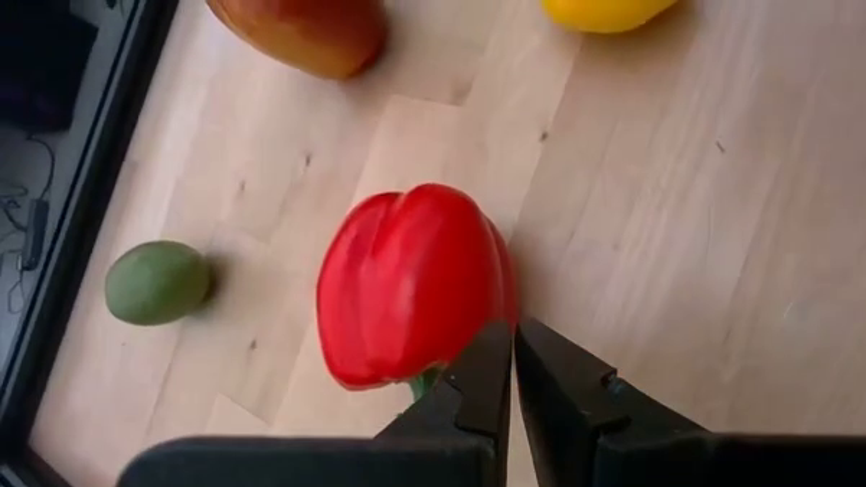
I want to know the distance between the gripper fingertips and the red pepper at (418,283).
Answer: My estimate: 55mm.
